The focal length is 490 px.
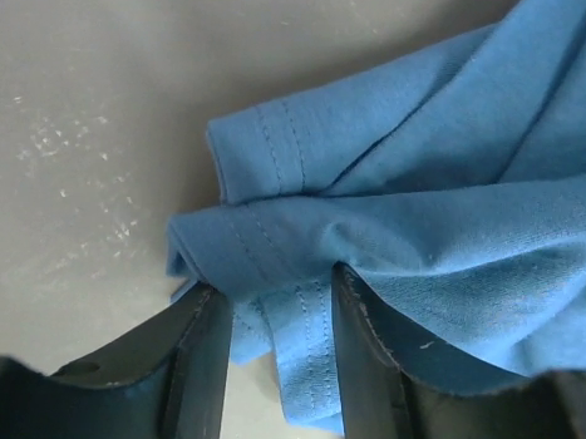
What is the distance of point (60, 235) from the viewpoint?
0.136m

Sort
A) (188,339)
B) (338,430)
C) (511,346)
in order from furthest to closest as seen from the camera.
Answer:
(338,430), (511,346), (188,339)

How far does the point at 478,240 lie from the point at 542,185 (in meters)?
0.023

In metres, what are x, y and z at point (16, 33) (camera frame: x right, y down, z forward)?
(-0.063, -0.043, 0.108)

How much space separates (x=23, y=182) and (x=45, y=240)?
0.018 metres

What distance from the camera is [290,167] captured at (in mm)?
119

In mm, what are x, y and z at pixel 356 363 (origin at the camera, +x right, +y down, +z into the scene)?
(12, 28, 96)

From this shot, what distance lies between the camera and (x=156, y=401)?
64 mm

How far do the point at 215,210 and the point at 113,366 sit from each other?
0.059 m

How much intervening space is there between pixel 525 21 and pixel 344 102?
0.045 metres

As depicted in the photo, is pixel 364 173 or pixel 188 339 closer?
pixel 188 339

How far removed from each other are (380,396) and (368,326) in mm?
22

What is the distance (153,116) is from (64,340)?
0.266 feet

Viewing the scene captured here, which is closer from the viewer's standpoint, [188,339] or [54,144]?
[188,339]

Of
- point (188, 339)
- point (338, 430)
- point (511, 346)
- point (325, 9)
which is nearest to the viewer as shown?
point (188, 339)

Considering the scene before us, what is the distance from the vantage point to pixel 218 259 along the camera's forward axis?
0.409 ft

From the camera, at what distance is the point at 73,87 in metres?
0.117

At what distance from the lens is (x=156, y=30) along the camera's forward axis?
0.373 ft

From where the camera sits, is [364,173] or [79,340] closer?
[364,173]

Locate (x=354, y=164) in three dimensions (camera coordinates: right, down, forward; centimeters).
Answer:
(1.6, -1.4, 12.6)

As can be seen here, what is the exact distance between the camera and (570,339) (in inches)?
5.97

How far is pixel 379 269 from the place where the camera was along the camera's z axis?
12.6cm

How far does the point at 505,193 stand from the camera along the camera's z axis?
121 millimetres
